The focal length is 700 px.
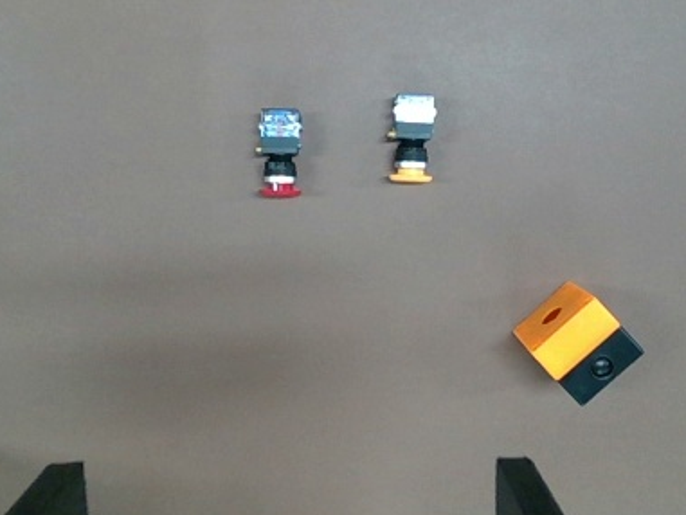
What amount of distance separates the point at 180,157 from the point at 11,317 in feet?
0.75

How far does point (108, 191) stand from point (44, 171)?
0.06 meters

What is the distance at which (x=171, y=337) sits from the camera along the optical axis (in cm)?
67.2

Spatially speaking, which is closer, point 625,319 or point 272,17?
point 272,17

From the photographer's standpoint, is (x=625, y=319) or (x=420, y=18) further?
(x=625, y=319)

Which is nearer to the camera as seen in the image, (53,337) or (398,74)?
(398,74)

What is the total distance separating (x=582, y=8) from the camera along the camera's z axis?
2.021 ft

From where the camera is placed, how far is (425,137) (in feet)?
2.02

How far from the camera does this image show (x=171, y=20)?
0.62m

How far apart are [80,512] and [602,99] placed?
0.59 metres

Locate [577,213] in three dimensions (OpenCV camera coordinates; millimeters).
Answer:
(217, -41, 647)

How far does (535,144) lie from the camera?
2.091ft

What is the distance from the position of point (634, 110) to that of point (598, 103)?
0.111 ft

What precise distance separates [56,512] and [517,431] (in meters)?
0.60

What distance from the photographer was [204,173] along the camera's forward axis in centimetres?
64.6

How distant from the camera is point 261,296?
0.67 metres

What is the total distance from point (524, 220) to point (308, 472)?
0.32 metres

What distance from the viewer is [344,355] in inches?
26.52

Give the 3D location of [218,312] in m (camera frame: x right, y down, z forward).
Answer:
(-0.119, 0.052, 0.668)

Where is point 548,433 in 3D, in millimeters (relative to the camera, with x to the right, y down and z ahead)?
(198, 169, 683)

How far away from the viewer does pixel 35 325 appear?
2.203 feet
